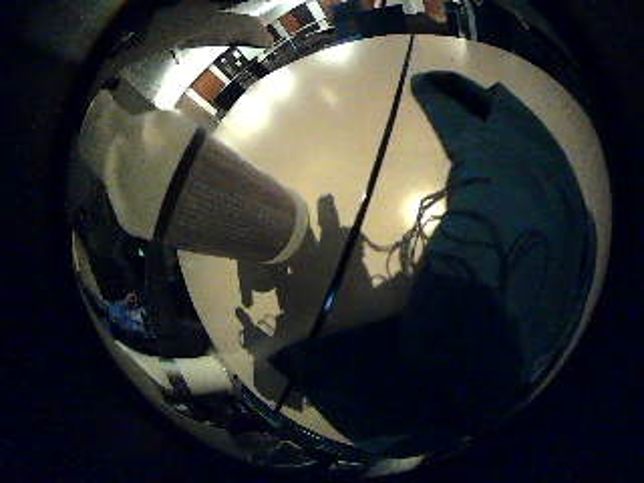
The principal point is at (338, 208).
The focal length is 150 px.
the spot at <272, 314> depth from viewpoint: 4.8 inches.
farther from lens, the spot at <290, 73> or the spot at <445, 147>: The spot at <290, 73>.
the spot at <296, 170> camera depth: 7.0 inches.
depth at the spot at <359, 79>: 8.4 inches.
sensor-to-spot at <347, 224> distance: 5.1 inches.
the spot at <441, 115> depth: 5.2 inches.
